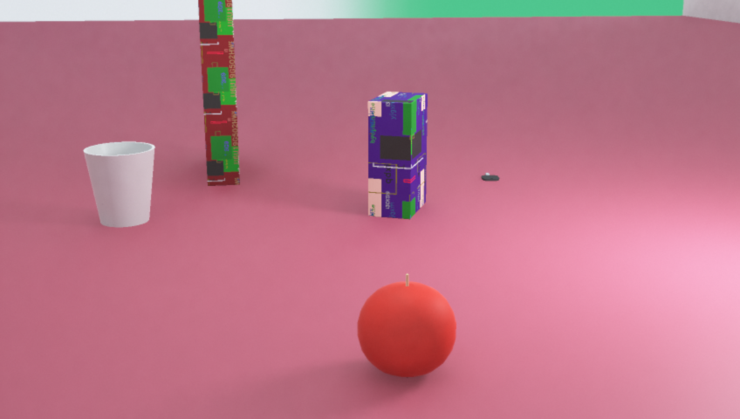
Which one is less deep in the scene, the box at pixel (x=397, y=154) or point (x=623, y=51)?

The box at pixel (x=397, y=154).

What distance separates point (x=410, y=212) from the box at pixel (x=397, y=154)?

Approximately 8cm.

Determine whether the cup at pixel (x=121, y=182) is located at a distance greater than 88cm from the camera. Write 1 for yes and 0 for no.

1

If I'm looking through this camera, how far away is point (x=244, y=144)?

Approximately 172cm.

Give me the difference in range between point (x=222, y=167) and point (x=541, y=242), the first being farther.

Approximately 28cm.

I want the depth gap: how far behind point (x=303, y=380) is point (x=410, y=212)?

Approximately 46cm.

